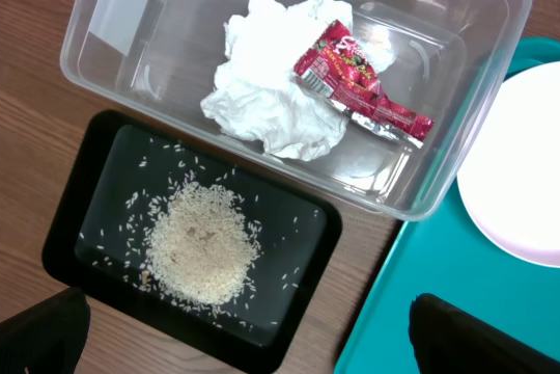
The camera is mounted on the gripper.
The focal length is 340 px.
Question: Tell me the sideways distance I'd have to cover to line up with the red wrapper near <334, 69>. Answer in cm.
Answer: 7.7 right

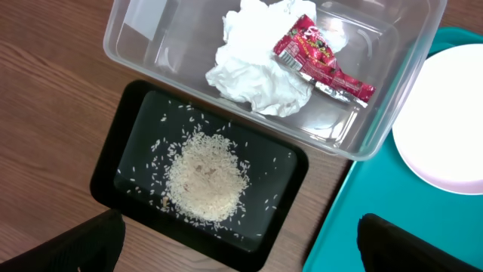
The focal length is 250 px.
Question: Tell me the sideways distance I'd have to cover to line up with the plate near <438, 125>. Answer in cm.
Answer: 26.2 right

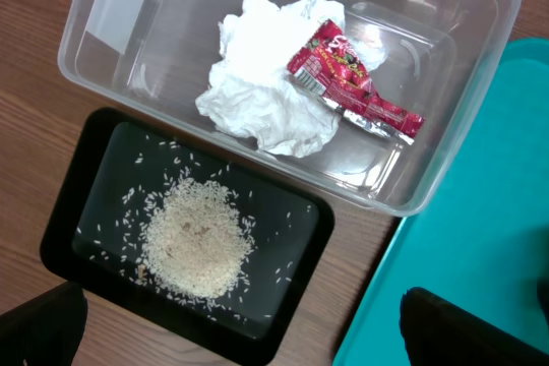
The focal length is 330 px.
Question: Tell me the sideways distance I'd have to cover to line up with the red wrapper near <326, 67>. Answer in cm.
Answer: 7.7 right

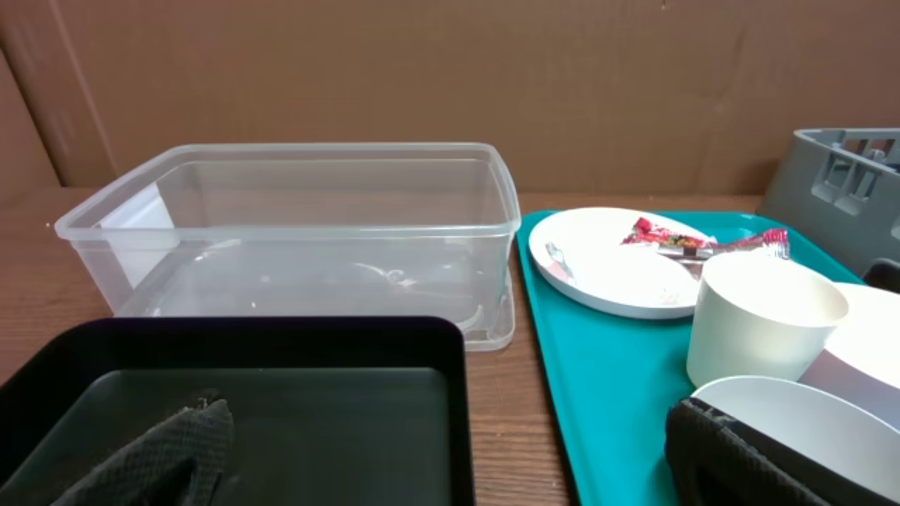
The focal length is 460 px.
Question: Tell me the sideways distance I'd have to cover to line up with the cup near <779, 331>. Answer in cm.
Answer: 18.0 right

